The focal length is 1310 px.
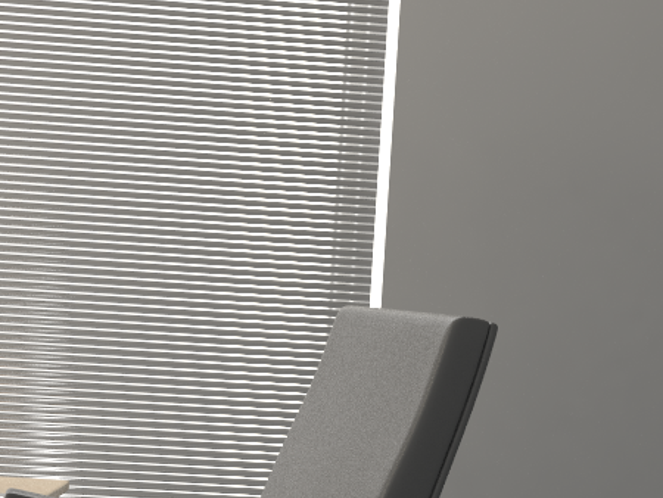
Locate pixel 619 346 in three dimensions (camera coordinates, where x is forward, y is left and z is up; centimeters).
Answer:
(294, -66, -22)

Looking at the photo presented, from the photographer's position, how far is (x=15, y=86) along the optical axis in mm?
3037

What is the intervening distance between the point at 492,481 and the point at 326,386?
1.38 metres

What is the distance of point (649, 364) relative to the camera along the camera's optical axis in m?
2.93

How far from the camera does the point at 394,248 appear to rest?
9.67 feet

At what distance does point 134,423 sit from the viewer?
3.00m

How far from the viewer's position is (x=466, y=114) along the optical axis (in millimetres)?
2957

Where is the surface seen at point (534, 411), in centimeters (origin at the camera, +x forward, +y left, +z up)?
(293, -46, -37)

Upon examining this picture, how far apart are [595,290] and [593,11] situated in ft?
2.09

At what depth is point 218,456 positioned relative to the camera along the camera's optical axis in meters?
3.00

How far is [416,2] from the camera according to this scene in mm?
2965

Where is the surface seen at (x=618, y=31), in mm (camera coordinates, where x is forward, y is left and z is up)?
(2961, -653, 495)

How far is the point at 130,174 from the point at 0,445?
2.23ft

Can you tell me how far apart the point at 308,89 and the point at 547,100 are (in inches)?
21.6

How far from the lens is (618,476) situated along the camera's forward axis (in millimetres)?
2926

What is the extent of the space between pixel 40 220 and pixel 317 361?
2.31 feet

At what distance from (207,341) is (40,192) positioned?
50 centimetres

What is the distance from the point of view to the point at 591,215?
2946mm
